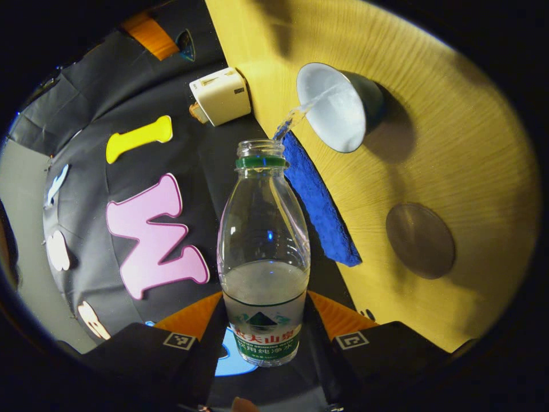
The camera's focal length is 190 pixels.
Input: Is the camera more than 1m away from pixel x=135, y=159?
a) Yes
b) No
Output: b
